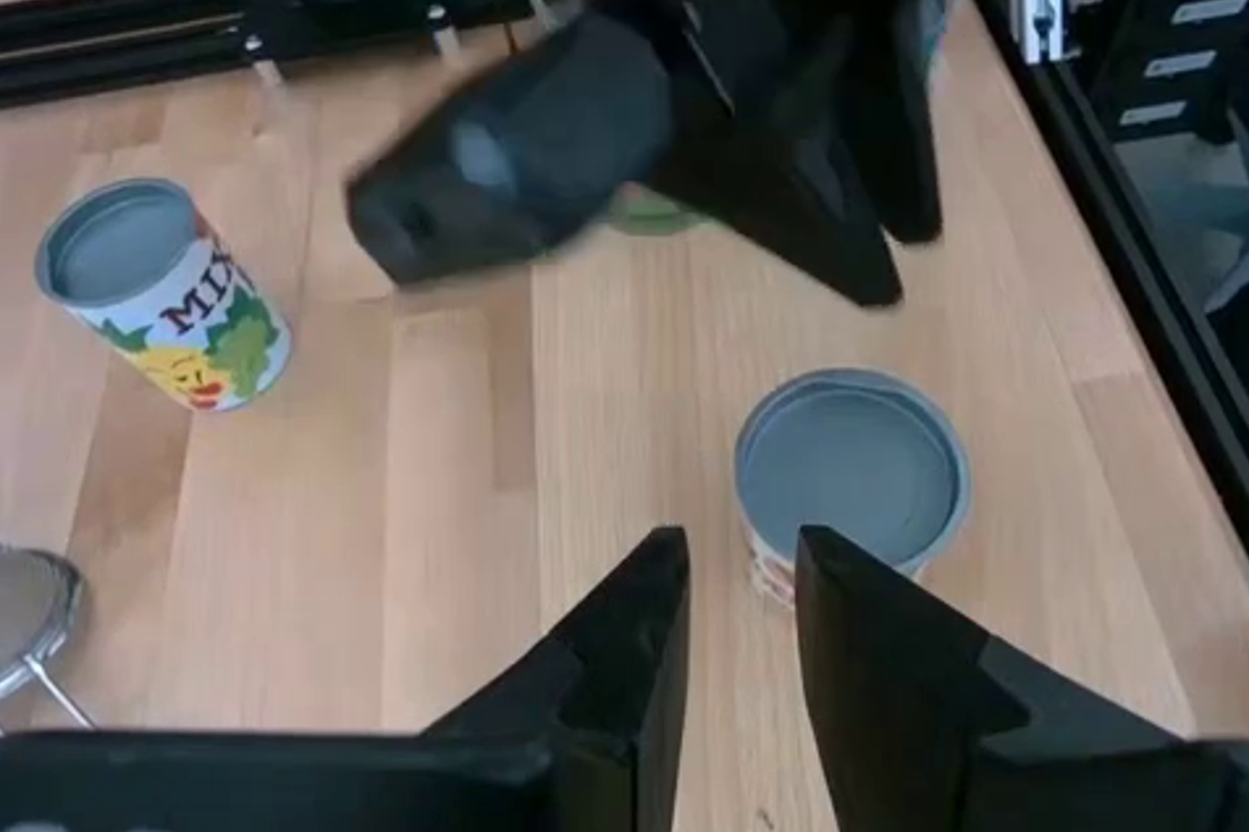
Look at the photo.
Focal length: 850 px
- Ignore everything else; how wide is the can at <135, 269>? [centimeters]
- approximately 6.1 centimeters
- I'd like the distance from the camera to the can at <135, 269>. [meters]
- approximately 0.327 meters
